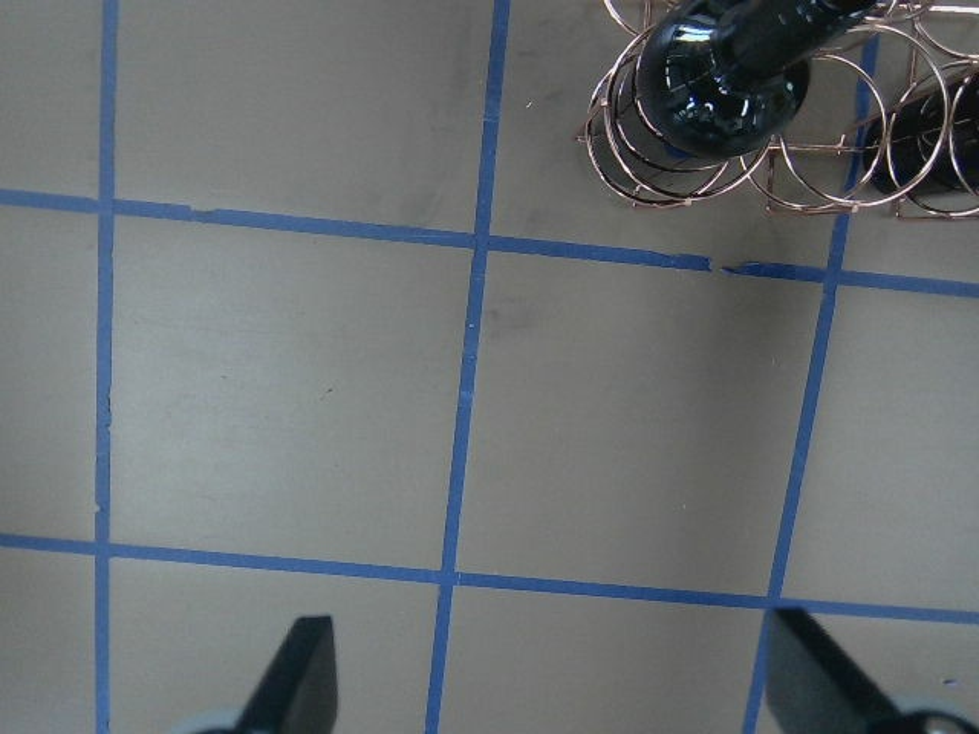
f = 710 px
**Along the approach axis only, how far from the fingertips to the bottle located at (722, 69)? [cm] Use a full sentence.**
Counting only the direction the gripper points, the bottle located at (722, 69) is ahead of the jaw tips by 13.0 centimetres.

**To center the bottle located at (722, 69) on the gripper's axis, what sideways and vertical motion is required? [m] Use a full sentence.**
The alignment correction needed for the bottle located at (722, 69) in the gripper frame is 0.077 metres right and 0.163 metres up.

